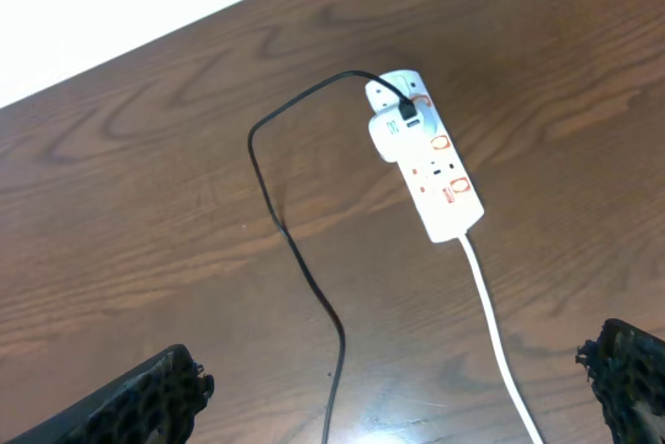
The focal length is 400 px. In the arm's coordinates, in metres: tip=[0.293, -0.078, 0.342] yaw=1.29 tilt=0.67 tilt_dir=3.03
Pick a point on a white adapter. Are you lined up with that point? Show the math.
White adapter: pixel (414, 143)
Spot straight below the gripper: (424, 327)
Offset right in the image ≈ -0.006 m
Offset up in the image ≈ 0.194 m
Image right, in the arm's axes = (cos(yaw), sin(yaw)) = (cos(1.29), sin(1.29)) = (0.277, 0.961)
Image up, in the arm's axes = (-sin(yaw), cos(yaw)) = (-0.961, 0.277)
Move = offset right * image right + offset up * image up = -0.006 * (0.277, 0.961) + 0.194 * (-0.961, 0.277) = (-0.188, 0.048) m
Target = tip + move = (0.293, -0.078) + (-0.188, 0.048) = (0.105, -0.030) m
Distance to move = sqrt((-0.188)^2 + 0.048^2) = 0.194 m
Lined up (within 0.02 m)? 0.194 >= 0.02, so no
